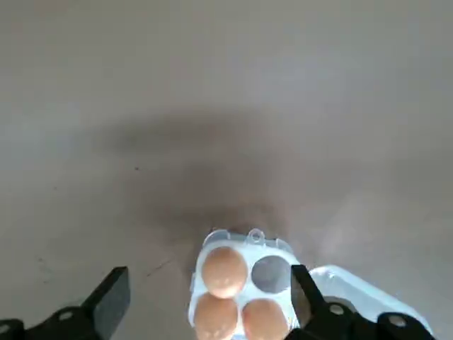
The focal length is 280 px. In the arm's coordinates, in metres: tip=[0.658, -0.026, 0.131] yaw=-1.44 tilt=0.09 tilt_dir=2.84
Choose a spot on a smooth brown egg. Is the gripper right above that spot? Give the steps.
Smooth brown egg: pixel (263, 318)
Where the gripper would land: (224, 200)
Offset right in the picture ≈ 0.038 m
Offset up in the picture ≈ -0.103 m
Picture right, in the arm's axes = (cos(yaw), sin(yaw)) = (cos(-1.44), sin(-1.44)) = (0.130, -0.991)
Picture up, in the arm's axes = (-sin(yaw), cos(yaw)) = (0.991, 0.130)
Move = offset right × picture right + offset up × picture up = 0.038 × (0.130, -0.991) + (-0.103) × (0.991, 0.130) = (-0.097, -0.051) m
Target = tip + move = (0.658, -0.026) + (-0.097, -0.051) = (0.561, -0.077) m
Distance to move = √((-0.097)² + (-0.051)²) = 0.110 m
Lined up (within 0.02 m)? 0.110 ≥ 0.02, so no
